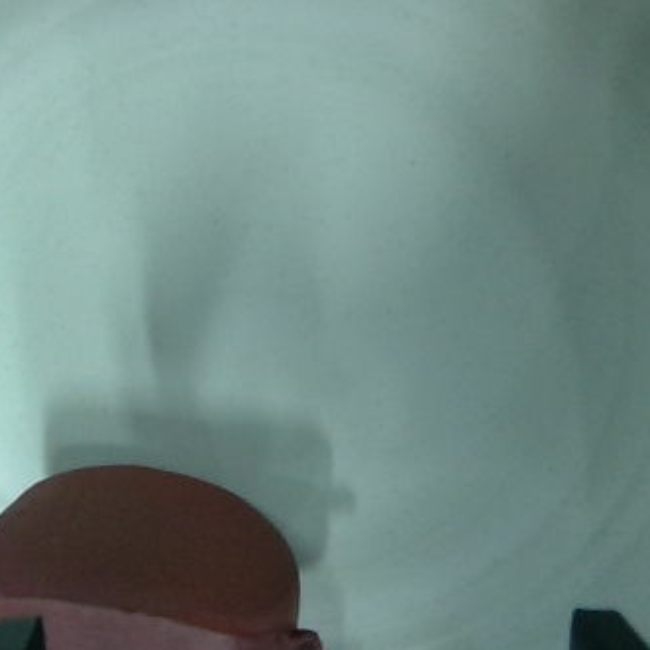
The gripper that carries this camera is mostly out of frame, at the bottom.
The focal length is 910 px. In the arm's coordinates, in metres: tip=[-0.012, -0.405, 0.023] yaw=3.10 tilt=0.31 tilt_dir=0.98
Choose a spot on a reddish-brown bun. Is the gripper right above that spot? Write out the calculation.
Reddish-brown bun: at (138, 590)
Spot straight below the gripper: (303, 628)
Gap right in the picture ≈ -0.028 m
Gap up in the picture ≈ 0.010 m
Picture right, in the arm's axes = (cos(yaw), sin(yaw)) = (cos(3.10), sin(3.10)) = (-0.999, 0.042)
Picture up, in the arm's axes = (-sin(yaw), cos(yaw)) = (-0.042, -0.999)
Move = gap right * picture right + gap up * picture up = -0.028 * (-0.999, 0.042) + 0.010 * (-0.042, -0.999) = (0.028, -0.011) m
New position = tip + move = (-0.012, -0.405) + (0.028, -0.011) = (0.016, -0.416) m
Length of the move = sqrt(0.028^2 + (-0.011)^2) = 0.030 m
Lined up (within 0.02 m)? 0.030 >= 0.02, so no
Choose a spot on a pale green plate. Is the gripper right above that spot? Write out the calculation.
Pale green plate: at (385, 138)
Spot straight below the gripper: (303, 628)
Gap right in the picture ≈ 0.011 m
Gap up in the picture ≈ 0.084 m
Picture right, in the arm's axes = (cos(yaw), sin(yaw)) = (cos(3.10), sin(3.10)) = (-0.999, 0.042)
Picture up, in the arm's axes = (-sin(yaw), cos(yaw)) = (-0.042, -0.999)
Move = gap right * picture right + gap up * picture up = 0.011 * (-0.999, 0.042) + 0.084 * (-0.042, -0.999) = (-0.015, -0.083) m
New position = tip + move = (-0.012, -0.405) + (-0.015, -0.083) = (-0.027, -0.488) m
Length of the move = sqrt((-0.015)^2 + (-0.083)^2) = 0.084 m
Lined up (within 0.02 m)? 0.084 >= 0.02, so no
